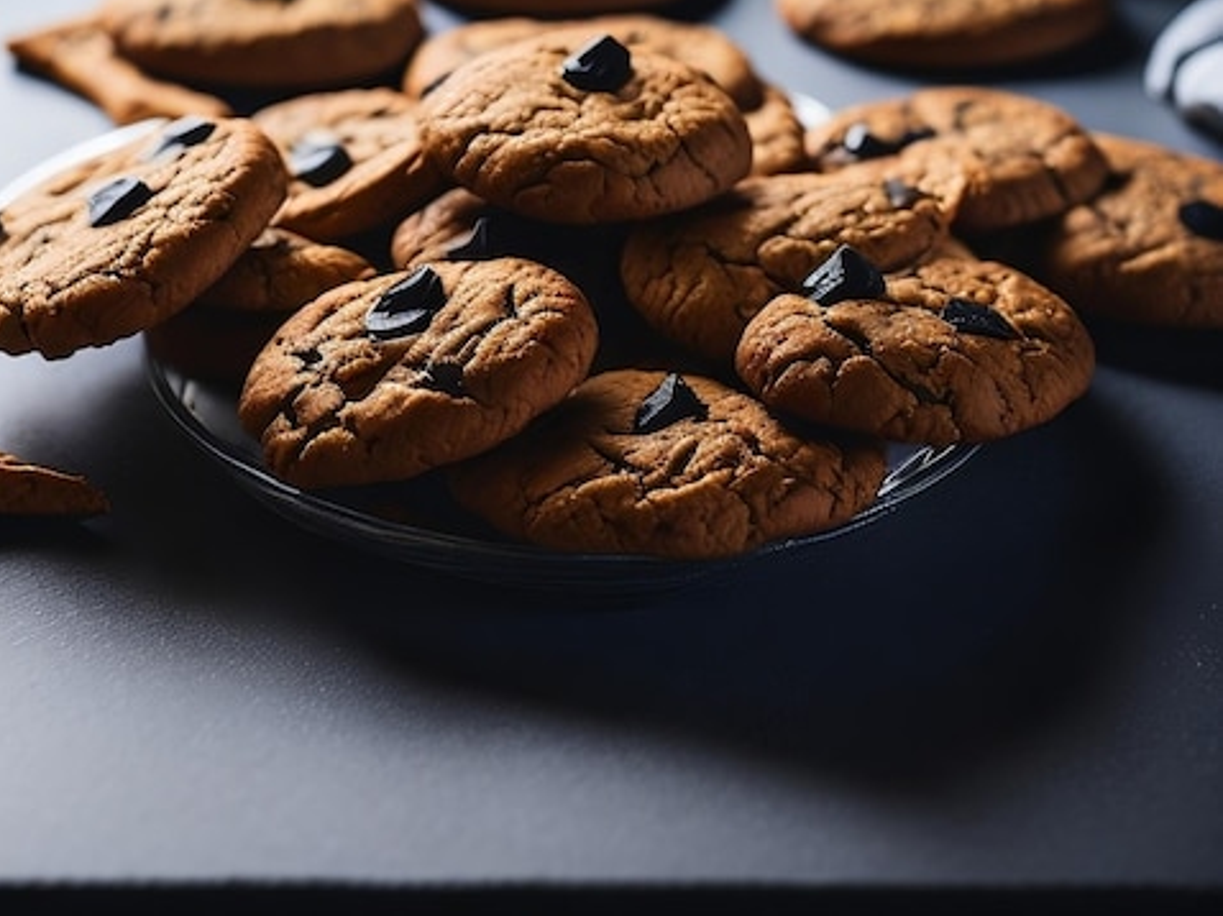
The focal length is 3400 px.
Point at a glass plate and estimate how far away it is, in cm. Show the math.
Pixel: (454, 530)
Opposite edges: (170, 415), (945, 477)
Apparent size = √((945 - 170)² + (477 - 415)²) = 777 px
Physical size ≈ 17.3 cm
Depth = focal length · physical size / apparent size = 3400 · 17.3 / 777 = 75.7 cm
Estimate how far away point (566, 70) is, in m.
0.83
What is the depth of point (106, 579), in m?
0.77
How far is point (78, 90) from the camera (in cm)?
100.8
